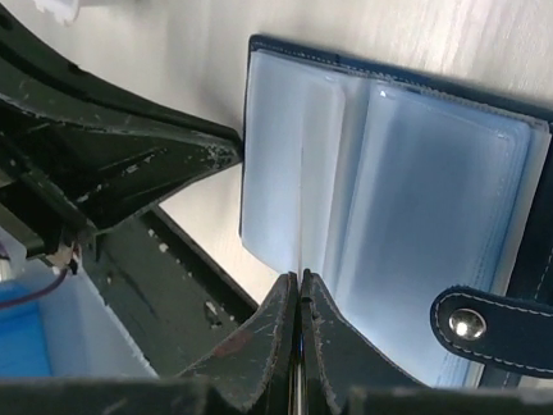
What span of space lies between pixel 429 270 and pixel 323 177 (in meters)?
0.06

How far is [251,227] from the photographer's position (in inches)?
9.65

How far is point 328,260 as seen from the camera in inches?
7.99

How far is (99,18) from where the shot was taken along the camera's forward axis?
1.191 ft

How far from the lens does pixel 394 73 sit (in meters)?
0.17

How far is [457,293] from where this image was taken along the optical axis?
12.4 centimetres

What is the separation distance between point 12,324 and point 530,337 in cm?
68.5

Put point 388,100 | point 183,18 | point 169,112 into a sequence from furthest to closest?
point 183,18, point 169,112, point 388,100

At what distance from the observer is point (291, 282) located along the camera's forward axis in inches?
5.19

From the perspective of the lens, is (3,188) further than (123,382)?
Yes

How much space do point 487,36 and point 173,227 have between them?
0.25m

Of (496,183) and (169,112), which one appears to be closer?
(496,183)

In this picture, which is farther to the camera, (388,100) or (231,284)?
(231,284)

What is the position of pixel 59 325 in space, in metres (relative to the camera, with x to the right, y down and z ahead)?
(-0.260, 0.143, 0.618)

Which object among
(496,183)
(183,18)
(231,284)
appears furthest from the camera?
(231,284)

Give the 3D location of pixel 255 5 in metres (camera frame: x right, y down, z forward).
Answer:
(-0.009, -0.091, 0.228)

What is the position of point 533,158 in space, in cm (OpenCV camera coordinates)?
(6.9, -1.3, 13.0)

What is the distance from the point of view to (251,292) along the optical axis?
27.8 centimetres

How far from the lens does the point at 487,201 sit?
14.1cm

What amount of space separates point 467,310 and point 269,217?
12.2 centimetres

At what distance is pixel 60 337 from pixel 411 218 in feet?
1.90

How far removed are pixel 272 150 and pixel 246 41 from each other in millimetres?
57

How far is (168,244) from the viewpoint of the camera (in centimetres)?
34.9
